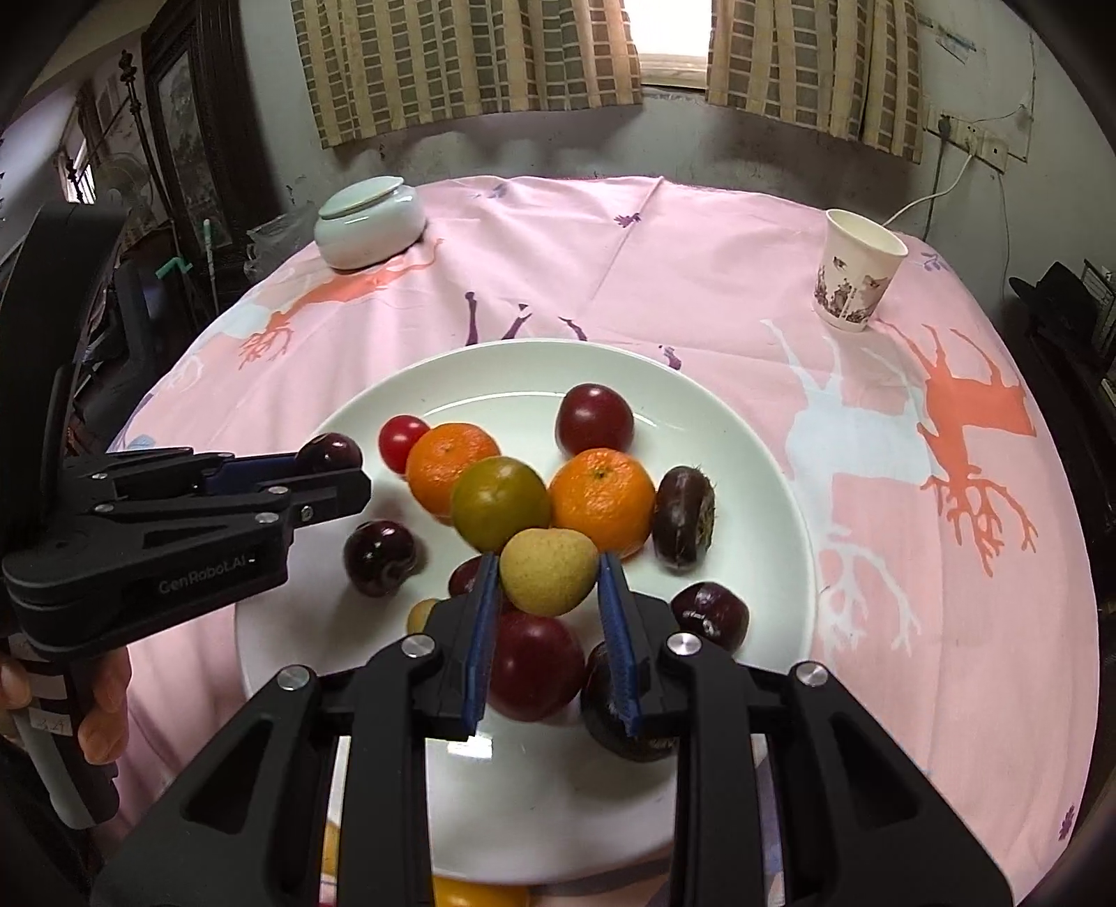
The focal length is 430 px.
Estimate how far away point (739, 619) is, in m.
0.139
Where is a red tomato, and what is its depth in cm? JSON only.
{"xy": [401, 432], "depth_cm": 20.9}
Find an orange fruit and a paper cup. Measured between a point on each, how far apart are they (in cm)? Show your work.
Orange fruit: at (602, 495), depth ≈ 16.3 cm
Paper cup: at (862, 259), depth ≈ 22.4 cm
Offset across the image ≈ 25.6 cm
Depth offset = 22.4 - 16.3 = 6.1 cm
Straight-line distance = √(offset across the image² + depth offset²) = √(25.6² + 6.1²) = 26.3 cm
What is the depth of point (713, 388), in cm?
25.2
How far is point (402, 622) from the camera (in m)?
0.175
